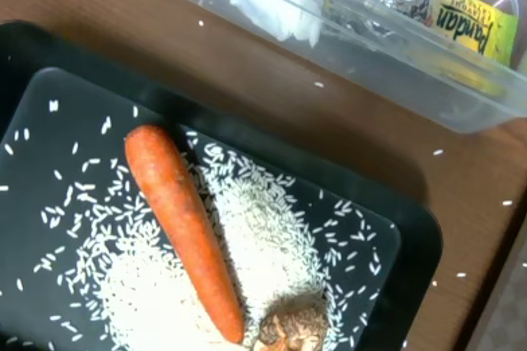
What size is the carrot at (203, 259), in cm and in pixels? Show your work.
True span: about 13.3 cm
Edges: (137, 127), (243, 338)
Span in the image = sqrt((243 - 137)^2 + (338 - 127)^2) = 236 px
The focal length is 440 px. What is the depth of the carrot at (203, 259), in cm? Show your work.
Distance from the camera = focal length * true span / span in the image = 440 * 13.3 / 236 = 24.8 cm
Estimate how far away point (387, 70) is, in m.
0.25
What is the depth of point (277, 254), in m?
0.27
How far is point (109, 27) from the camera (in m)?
0.27
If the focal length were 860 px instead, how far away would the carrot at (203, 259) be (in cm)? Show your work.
Distance from the camera = focal length * true span / span in the image = 860 * 13.3 / 236 = 48.5 cm
